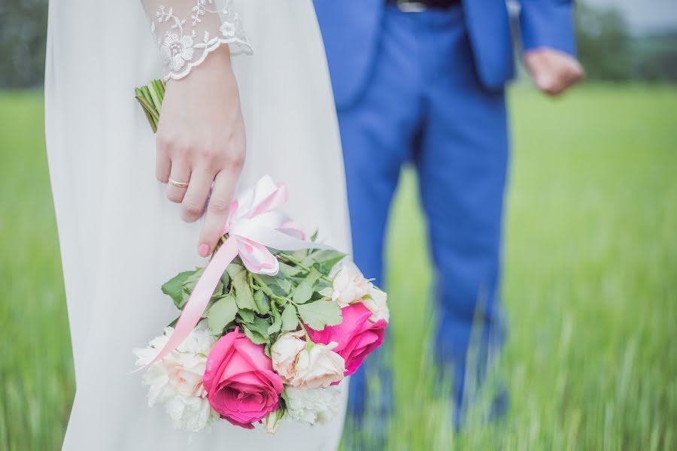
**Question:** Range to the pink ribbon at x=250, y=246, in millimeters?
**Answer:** 702 millimeters

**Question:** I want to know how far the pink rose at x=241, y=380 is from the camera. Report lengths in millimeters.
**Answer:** 649 millimeters

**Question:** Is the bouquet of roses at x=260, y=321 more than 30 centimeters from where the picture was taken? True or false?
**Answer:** true

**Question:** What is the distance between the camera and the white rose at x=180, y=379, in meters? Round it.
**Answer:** 0.67 meters

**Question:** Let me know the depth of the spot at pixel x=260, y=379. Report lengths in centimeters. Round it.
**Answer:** 66 centimeters

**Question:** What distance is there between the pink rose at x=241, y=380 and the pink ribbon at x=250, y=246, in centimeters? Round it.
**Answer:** 12 centimeters

